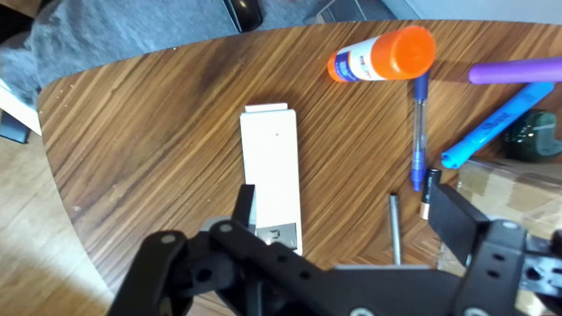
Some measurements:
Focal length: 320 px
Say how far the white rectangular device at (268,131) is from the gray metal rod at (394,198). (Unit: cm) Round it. 14 cm.
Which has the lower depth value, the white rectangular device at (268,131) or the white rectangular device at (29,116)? The white rectangular device at (268,131).
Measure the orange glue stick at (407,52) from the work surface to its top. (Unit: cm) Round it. 10 cm.
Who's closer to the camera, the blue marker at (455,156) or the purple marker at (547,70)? The purple marker.
